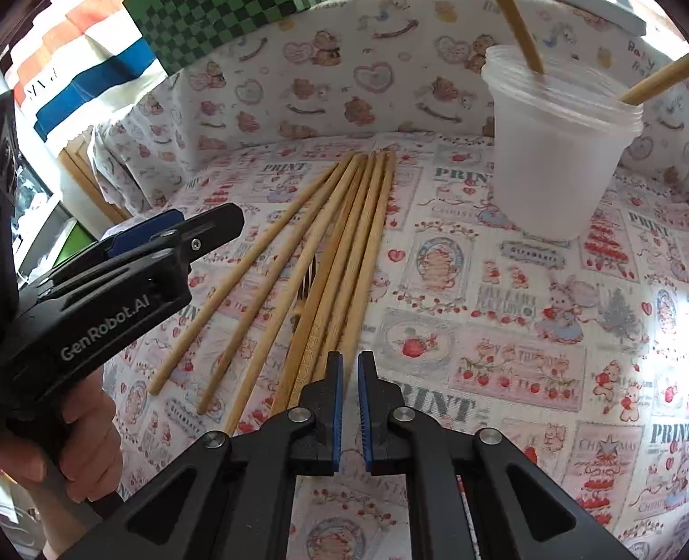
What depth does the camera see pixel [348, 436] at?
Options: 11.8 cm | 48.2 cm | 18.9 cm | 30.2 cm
11.8 cm
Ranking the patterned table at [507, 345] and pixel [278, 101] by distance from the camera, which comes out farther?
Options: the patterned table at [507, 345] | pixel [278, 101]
pixel [278, 101]
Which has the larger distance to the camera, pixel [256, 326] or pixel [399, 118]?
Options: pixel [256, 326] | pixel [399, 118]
pixel [399, 118]
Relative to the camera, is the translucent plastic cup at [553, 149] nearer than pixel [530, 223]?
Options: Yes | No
Yes
